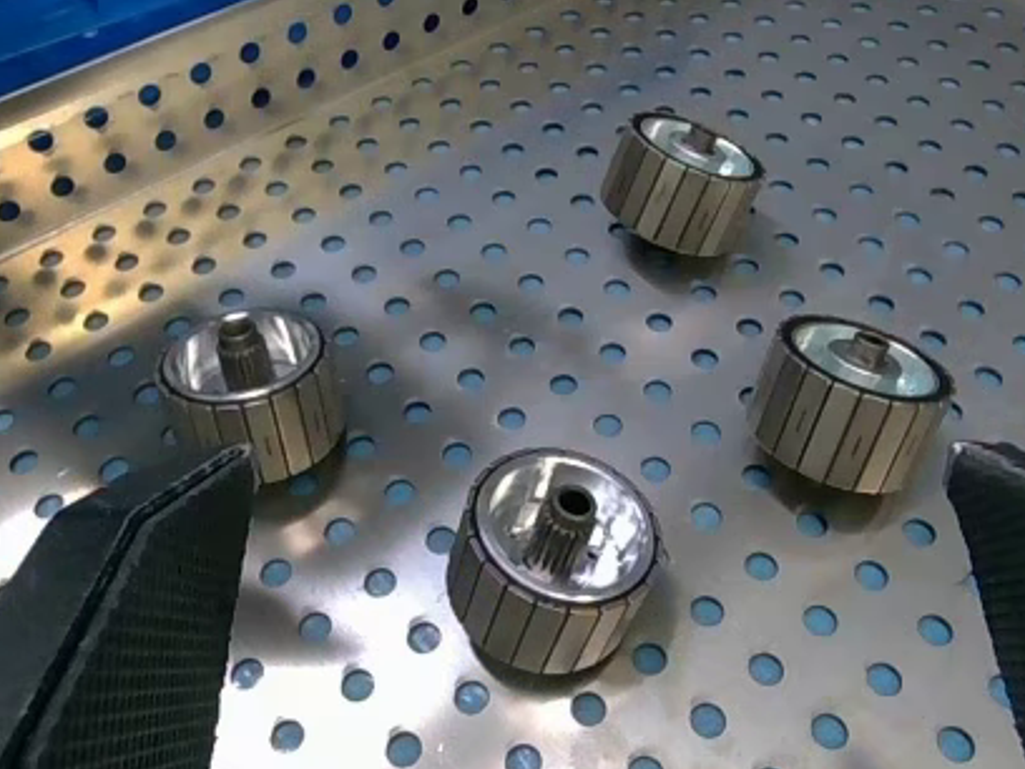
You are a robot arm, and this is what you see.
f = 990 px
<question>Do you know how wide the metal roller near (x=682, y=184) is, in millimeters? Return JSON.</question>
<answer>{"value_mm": 35}</answer>
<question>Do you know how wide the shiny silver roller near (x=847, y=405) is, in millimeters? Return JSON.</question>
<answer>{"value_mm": 33}</answer>
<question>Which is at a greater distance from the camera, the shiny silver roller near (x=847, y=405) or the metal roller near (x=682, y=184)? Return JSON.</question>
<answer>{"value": "metal roller"}</answer>
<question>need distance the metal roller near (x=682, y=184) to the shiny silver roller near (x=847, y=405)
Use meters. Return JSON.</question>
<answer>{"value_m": 0.07}</answer>
